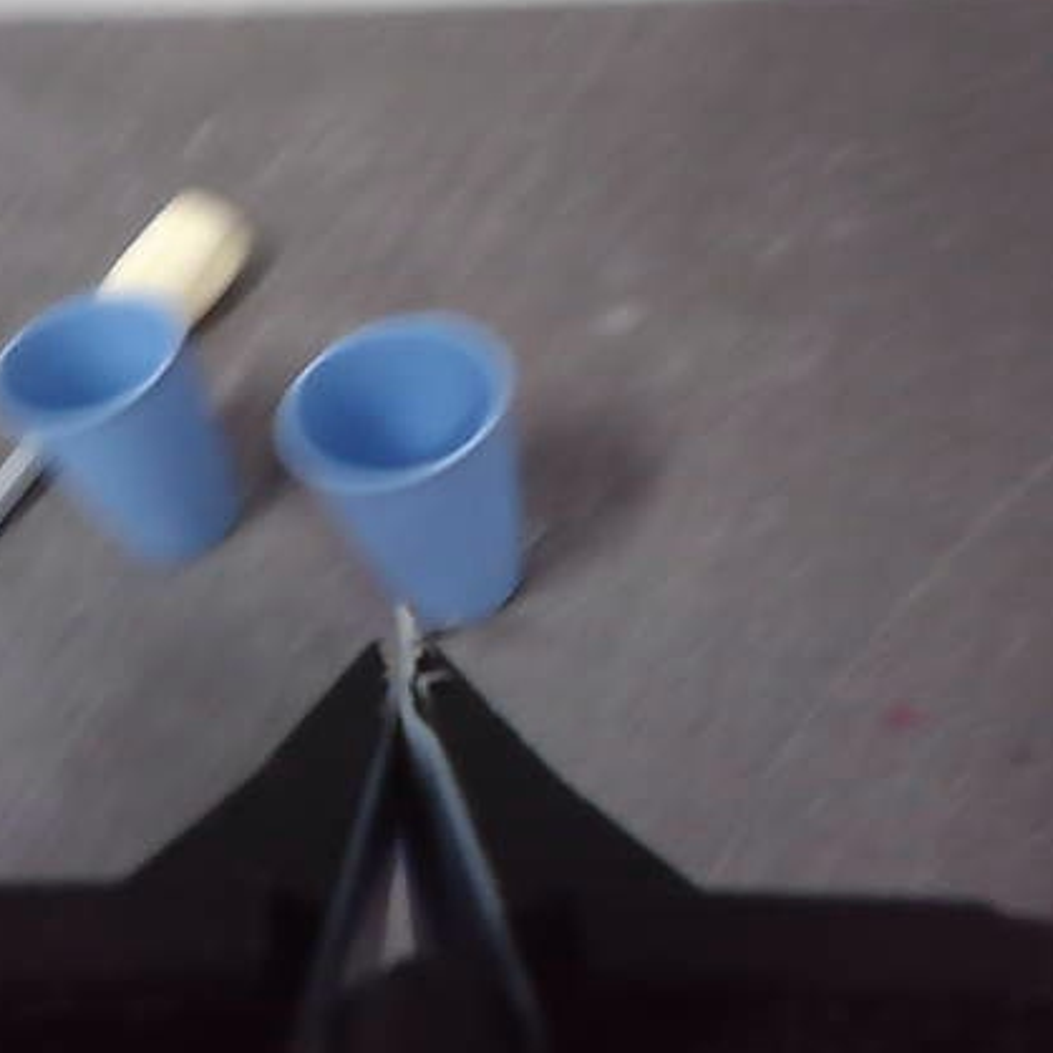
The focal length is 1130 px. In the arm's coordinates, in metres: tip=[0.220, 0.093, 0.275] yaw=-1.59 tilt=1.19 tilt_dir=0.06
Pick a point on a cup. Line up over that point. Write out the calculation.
Cup: pixel (394, 424)
Where the gripper would land: below the picture
Offset right in the picture ≈ -0.041 m
Offset up in the picture ≈ 0.259 m
Picture right, in the arm's axes = (cos(yaw), sin(yaw)) = (cos(-1.59), sin(-1.59)) = (-0.019, -1.000)
Picture up, in the arm's axes = (-sin(yaw), cos(yaw)) = (1.000, -0.019)
Move = offset right · picture right + offset up · picture up = -0.041 · (-0.019, -1.000) + 0.259 · (1.000, -0.019) = (0.260, 0.036) m
Goal = tip + move = (0.220, 0.093) + (0.260, 0.036) = (0.480, 0.129) m
Length of the move = √(0.260² + 0.036²) = 0.262 m
Lined up before moving (within 0.02 m)? 0.262 ≥ 0.02, so no
